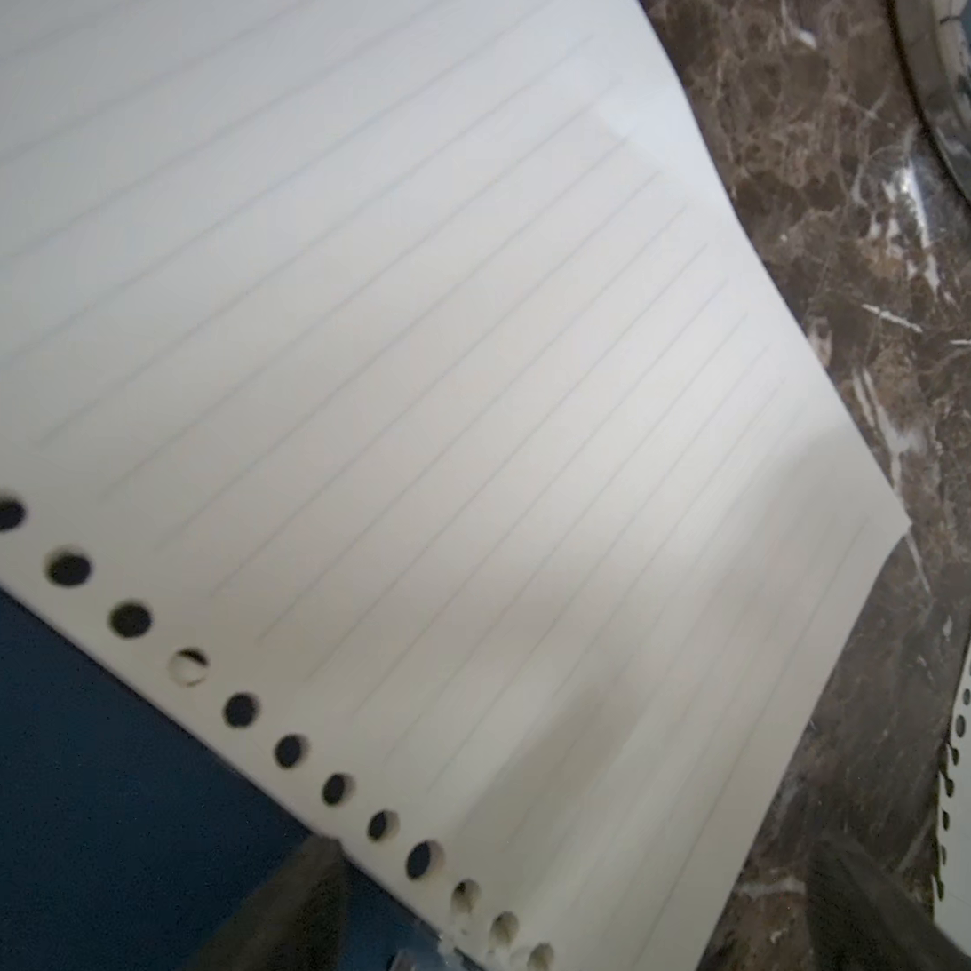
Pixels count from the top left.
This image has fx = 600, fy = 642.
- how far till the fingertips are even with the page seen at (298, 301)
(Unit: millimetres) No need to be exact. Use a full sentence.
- The fingertips would come level with the page seen at (298, 301) after a forward move of 42 millimeters.
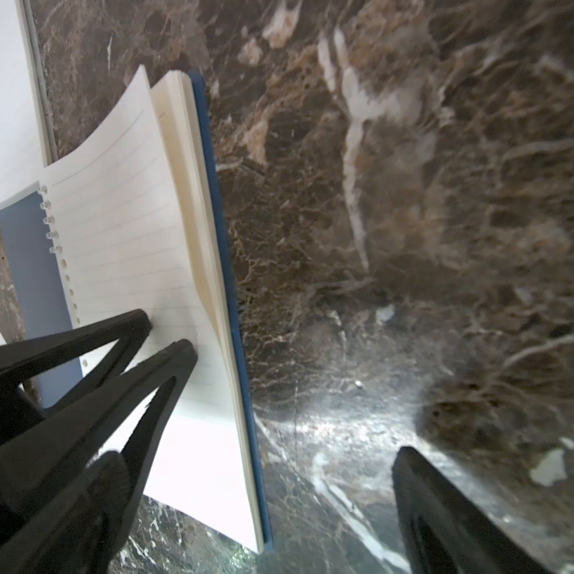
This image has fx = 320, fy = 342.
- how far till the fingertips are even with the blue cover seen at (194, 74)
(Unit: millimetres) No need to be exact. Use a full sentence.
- The fingertips would come level with the blue cover seen at (194, 74) after a forward move of 96 millimeters.
